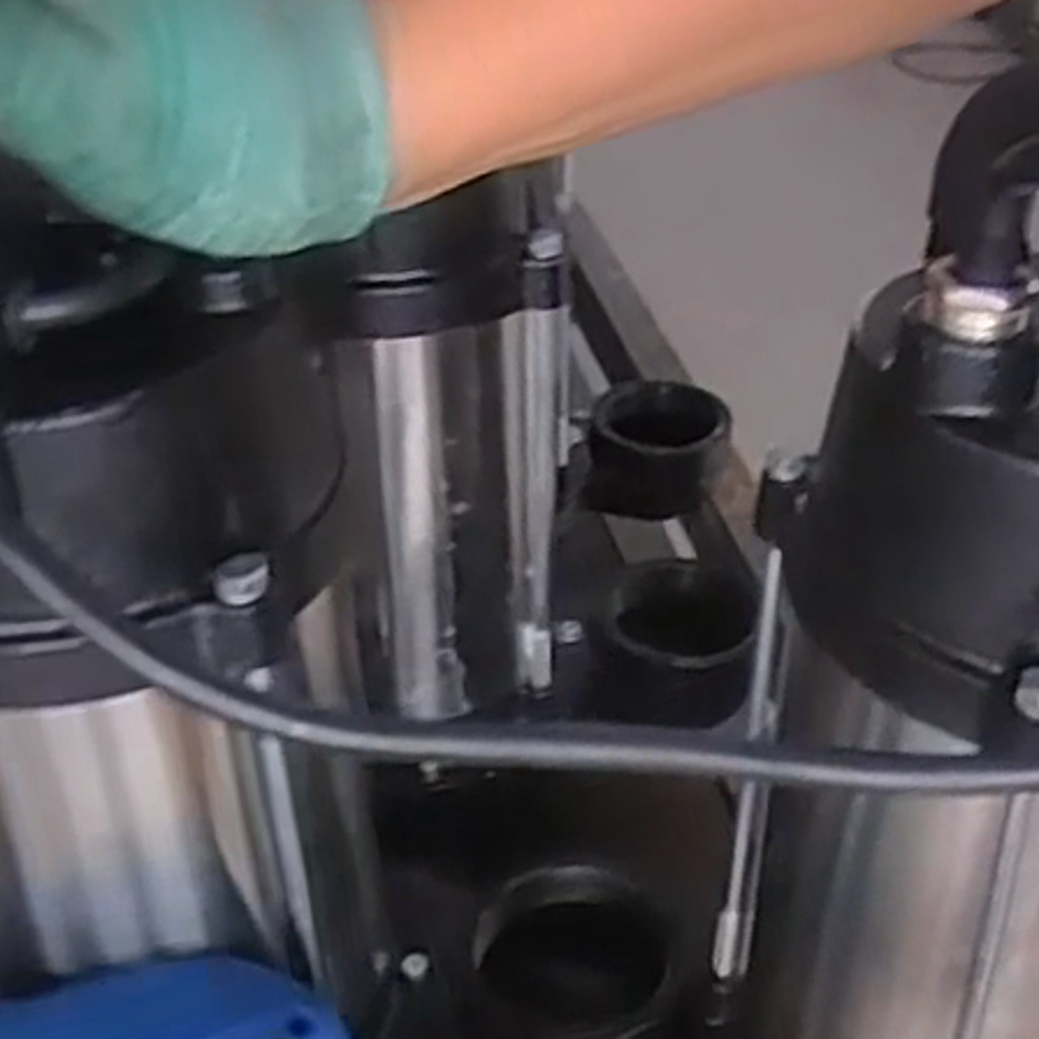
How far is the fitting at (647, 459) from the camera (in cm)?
75.9
